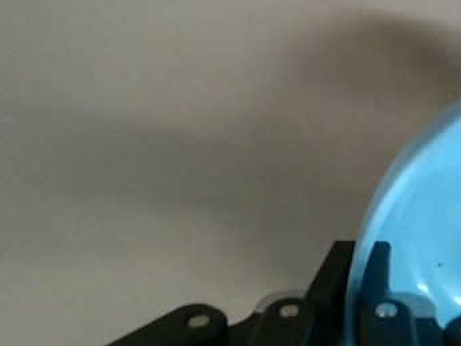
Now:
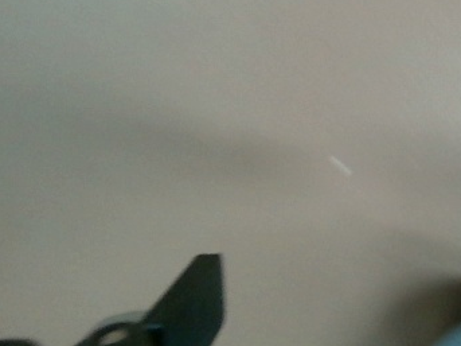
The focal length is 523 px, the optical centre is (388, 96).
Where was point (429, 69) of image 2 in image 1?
out of view
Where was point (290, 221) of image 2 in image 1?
out of view
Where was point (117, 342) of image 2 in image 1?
on the gripper
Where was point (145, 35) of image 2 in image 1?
out of view
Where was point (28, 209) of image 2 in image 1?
out of view
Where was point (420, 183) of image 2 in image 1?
out of view
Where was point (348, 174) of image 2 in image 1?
out of view
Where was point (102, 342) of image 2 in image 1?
on the gripper
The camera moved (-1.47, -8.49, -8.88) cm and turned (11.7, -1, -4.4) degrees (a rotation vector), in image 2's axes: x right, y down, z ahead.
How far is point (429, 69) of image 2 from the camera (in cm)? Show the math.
Match in image 1: out of view, so can't triangulate
Depth ~ 28.9 cm
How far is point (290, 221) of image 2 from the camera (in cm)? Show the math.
Match in image 1: out of view, so can't triangulate
Depth ~ 28.8 cm
